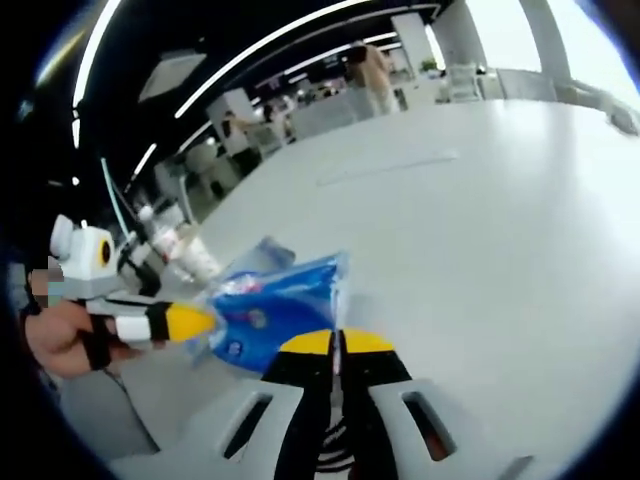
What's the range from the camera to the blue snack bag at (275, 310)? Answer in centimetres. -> Estimated at 15.1 cm.
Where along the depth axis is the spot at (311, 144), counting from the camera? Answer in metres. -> 0.844 m from the camera.
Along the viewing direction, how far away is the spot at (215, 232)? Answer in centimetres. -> 50.1 cm from the camera.
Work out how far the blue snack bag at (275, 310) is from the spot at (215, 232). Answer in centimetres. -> That's roughly 44.0 cm.
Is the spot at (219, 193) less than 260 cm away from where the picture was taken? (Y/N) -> N
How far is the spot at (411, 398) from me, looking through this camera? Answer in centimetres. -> It's roughly 5.2 cm from the lens.
